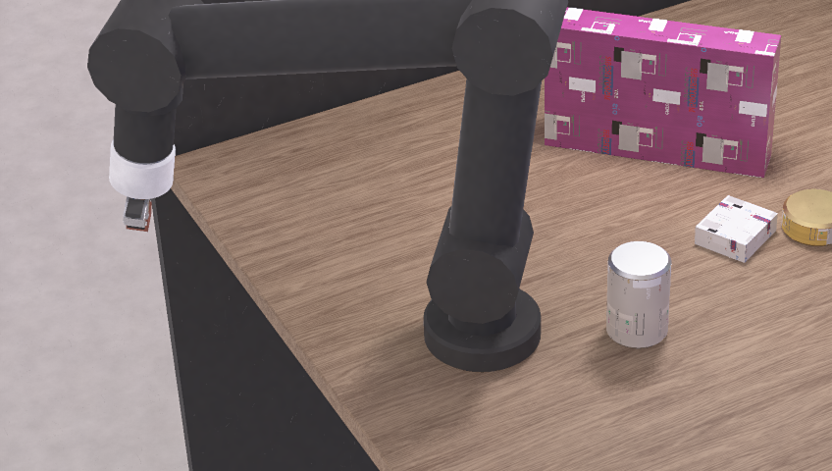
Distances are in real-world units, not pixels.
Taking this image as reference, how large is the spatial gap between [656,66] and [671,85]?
34 mm

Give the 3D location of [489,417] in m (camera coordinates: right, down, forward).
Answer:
(0.084, 0.208, 2.260)

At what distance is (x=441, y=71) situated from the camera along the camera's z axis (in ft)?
9.454

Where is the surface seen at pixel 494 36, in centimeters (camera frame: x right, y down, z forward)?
(8.2, -20.7, 206.1)

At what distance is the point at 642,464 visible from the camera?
2.188 meters

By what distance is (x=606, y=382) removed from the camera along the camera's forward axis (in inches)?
90.66

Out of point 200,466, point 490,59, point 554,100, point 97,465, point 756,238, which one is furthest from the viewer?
point 97,465

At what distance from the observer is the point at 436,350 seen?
7.666 ft

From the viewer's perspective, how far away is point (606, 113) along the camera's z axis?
2.645m

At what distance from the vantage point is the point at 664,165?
265.9 cm

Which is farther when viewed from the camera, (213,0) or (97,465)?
(97,465)

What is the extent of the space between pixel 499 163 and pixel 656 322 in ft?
0.998

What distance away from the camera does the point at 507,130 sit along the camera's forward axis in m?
2.151

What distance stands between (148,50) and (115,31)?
41 mm

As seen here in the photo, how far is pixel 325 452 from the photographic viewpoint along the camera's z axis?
3182 mm

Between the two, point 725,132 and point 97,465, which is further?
point 97,465

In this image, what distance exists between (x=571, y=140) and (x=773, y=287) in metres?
0.393
